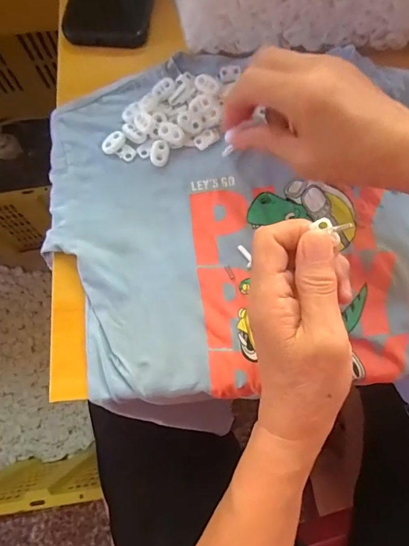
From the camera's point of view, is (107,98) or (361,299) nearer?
(361,299)

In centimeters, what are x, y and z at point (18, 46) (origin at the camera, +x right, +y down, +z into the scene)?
(-36.5, -44.2, 78.4)

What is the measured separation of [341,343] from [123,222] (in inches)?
7.42

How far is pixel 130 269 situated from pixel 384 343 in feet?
0.635

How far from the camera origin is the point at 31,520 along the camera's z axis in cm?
74.5

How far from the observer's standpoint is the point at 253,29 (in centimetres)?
33.5

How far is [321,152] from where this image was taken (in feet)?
0.851

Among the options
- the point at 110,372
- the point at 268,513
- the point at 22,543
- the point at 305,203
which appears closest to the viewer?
the point at 268,513

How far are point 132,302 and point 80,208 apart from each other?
0.090 m

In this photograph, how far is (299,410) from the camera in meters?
0.226

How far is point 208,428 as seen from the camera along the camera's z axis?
0.372 metres

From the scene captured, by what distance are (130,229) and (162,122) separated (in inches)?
3.87

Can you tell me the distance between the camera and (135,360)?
0.960 ft

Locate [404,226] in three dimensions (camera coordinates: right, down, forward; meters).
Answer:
(0.157, -0.037, 0.313)

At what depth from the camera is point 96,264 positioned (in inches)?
12.11

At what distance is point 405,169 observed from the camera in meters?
0.244

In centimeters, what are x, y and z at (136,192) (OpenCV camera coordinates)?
(-5.6, -6.6, 32.9)

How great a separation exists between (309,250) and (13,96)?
35.11 inches

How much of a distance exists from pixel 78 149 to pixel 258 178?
153mm

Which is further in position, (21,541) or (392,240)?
(21,541)

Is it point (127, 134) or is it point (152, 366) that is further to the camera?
point (127, 134)

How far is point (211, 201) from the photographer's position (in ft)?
1.067

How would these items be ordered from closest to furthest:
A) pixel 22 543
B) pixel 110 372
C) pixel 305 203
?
pixel 110 372, pixel 305 203, pixel 22 543
